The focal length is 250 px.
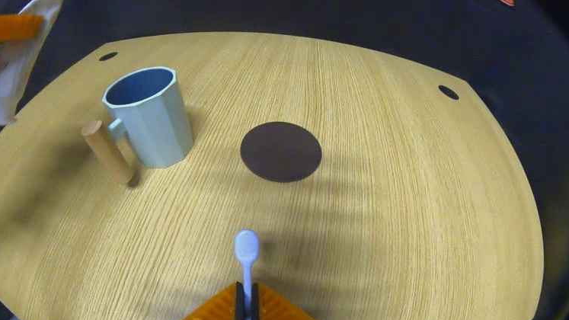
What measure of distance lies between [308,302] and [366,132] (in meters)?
0.229

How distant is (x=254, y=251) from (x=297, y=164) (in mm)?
136

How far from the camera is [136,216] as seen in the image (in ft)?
0.639

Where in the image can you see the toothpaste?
(21,65)

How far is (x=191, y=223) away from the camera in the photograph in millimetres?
197

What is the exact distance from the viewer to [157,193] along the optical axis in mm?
214

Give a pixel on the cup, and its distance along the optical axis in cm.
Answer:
(146, 116), 17.7 cm

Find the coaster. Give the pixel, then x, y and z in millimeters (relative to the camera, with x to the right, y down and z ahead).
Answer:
(281, 152), at (-3, -10, 261)

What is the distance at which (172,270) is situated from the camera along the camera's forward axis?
6.53 inches

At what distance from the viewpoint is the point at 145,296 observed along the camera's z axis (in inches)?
5.74

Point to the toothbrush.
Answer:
(247, 250)

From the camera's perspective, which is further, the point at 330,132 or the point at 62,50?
the point at 62,50

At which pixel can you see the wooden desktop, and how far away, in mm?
(401,207), 227 mm

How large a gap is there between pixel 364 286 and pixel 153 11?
0.776 metres

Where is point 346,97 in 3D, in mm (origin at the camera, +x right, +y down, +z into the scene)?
(94, -107, 347)

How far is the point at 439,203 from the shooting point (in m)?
0.235

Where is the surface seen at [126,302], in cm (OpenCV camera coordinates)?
(-12.7, 13.4, 13.7)

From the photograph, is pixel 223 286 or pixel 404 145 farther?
pixel 404 145

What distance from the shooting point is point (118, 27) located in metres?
0.503

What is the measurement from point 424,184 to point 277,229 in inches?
7.12

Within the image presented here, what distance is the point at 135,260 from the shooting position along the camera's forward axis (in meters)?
0.166

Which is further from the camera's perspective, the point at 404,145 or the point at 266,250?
the point at 404,145
